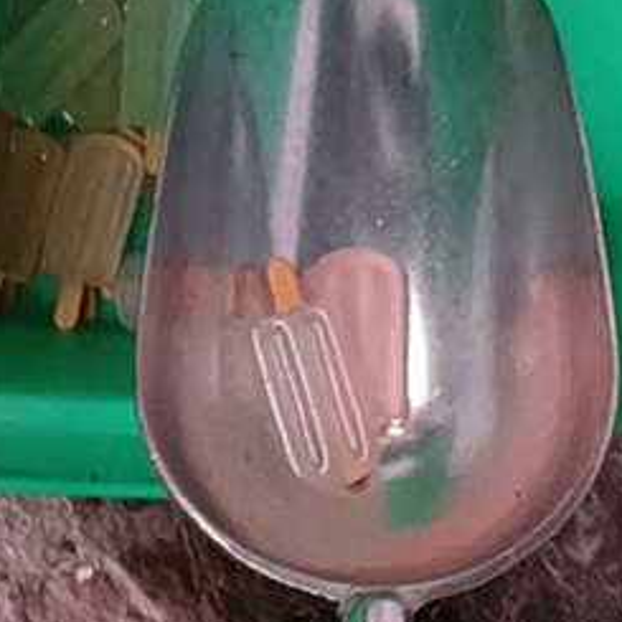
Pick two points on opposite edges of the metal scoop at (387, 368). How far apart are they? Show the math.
True size ≈ 5.7 cm
Edges: (141, 351), (615, 384)
Size in the image = √((615 - 141)² + (384 - 351)²) = 475 px
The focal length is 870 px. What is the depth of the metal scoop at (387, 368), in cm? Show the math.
Depth = focal length × true size / size in the image = 870 × 5.7 / 475 = 10.4 cm
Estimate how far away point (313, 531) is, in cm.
9.1
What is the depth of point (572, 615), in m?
0.195
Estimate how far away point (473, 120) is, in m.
0.118
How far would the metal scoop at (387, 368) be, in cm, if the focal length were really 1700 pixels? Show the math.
Depth = focal length × true size / size in the image = 1700 × 5.7 / 475 = 20.4 cm
